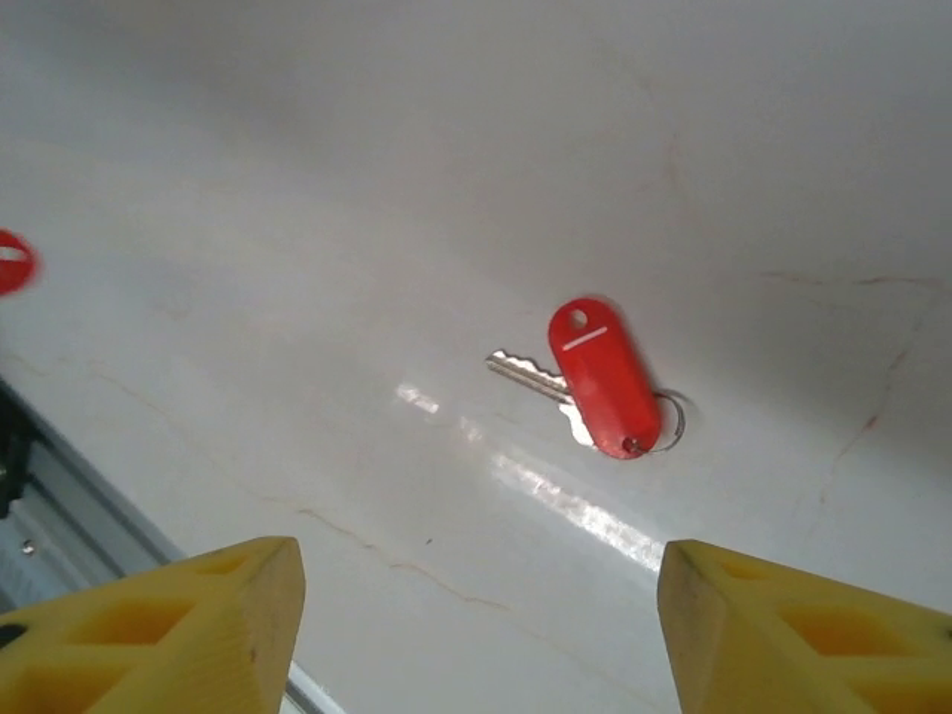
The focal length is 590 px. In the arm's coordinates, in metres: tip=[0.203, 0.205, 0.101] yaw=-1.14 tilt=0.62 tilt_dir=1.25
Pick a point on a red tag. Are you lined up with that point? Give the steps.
Red tag: at (603, 380)
Spot straight below the gripper: (615, 460)
Offset right in the image ≈ -0.004 m
Offset up in the image ≈ 0.023 m
Image right, in the arm's axes = (cos(yaw), sin(yaw)) = (cos(-1.14), sin(-1.14)) = (0.418, -0.909)
Image up, in the arm's axes = (-sin(yaw), cos(yaw)) = (0.909, 0.418)
Move = offset right × image right + offset up × image up = -0.004 × (0.418, -0.909) + 0.023 × (0.909, 0.418) = (0.019, 0.013) m
Target = tip + move = (0.203, 0.205) + (0.019, 0.013) = (0.222, 0.218) m
Distance to move = √(0.019² + 0.013²) = 0.023 m
Lined up (within 0.02 m)? 0.023 ≥ 0.02, so no
